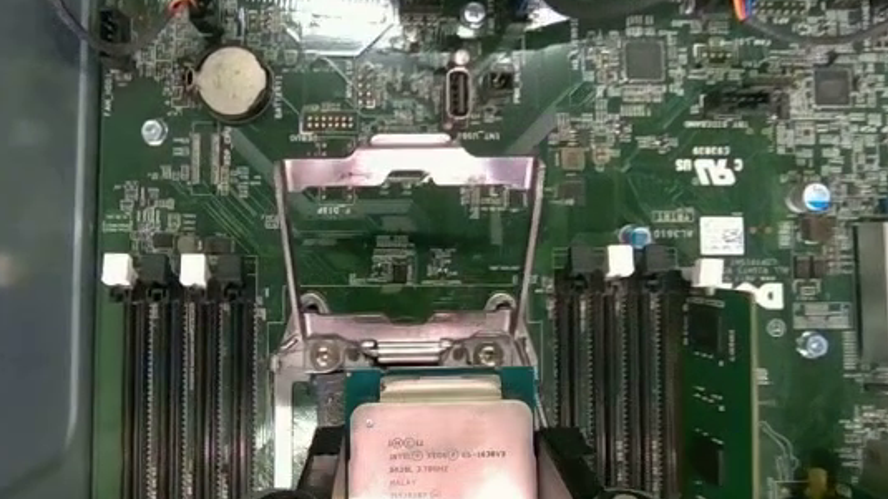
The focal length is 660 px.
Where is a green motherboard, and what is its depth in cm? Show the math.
Location: (699, 153)
Edges: (99, 258), (857, 264)
Size in pixels = sqrt((857 - 99)^2 + (264 - 258)^2) = 758 px
Actual size ≈ 21.9 cm
Depth = focal length * actual size / size in pixels = 660 * 21.9 / 758 = 19.1 cm
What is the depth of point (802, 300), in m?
0.196
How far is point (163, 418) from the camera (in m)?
0.187
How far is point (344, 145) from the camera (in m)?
0.193
